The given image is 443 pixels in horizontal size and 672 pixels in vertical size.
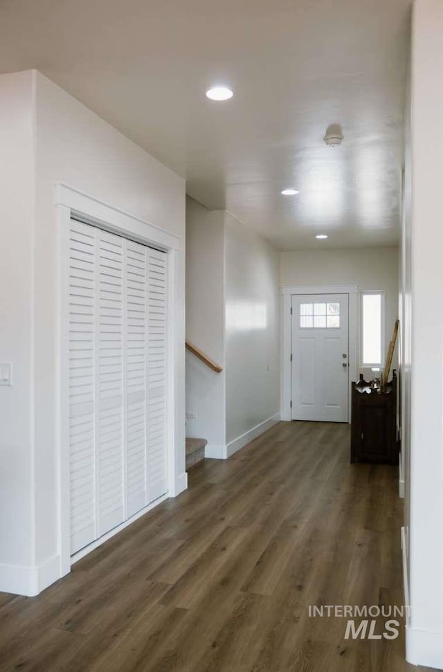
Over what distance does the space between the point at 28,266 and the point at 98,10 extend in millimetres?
1158

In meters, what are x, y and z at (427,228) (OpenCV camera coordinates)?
(0.78, -0.41, 2.14)

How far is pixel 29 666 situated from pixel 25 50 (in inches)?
101

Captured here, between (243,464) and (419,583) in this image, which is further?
(243,464)

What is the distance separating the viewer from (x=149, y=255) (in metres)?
4.05

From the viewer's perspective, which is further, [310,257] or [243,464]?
[310,257]

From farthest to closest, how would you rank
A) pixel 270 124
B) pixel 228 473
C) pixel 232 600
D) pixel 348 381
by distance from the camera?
pixel 348 381 → pixel 228 473 → pixel 270 124 → pixel 232 600

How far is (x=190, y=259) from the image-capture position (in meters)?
5.84

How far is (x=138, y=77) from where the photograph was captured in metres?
2.83

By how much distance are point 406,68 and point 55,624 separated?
2.98 m

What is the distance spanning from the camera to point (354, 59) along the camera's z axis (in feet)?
8.56

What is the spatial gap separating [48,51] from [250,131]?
139 cm

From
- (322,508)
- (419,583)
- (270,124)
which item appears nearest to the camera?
(419,583)

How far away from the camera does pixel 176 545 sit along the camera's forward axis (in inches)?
134

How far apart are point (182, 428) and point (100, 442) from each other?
1215 millimetres

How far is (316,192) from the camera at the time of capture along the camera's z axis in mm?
4957

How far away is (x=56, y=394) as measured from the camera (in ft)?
9.47

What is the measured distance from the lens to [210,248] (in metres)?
5.78

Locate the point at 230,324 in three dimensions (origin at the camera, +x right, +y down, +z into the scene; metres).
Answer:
(0.10, -0.12, 5.95)

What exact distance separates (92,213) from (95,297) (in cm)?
48

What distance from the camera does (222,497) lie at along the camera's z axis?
14.4 ft

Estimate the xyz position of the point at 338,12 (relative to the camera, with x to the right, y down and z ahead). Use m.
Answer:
(0.46, -1.29, 2.25)
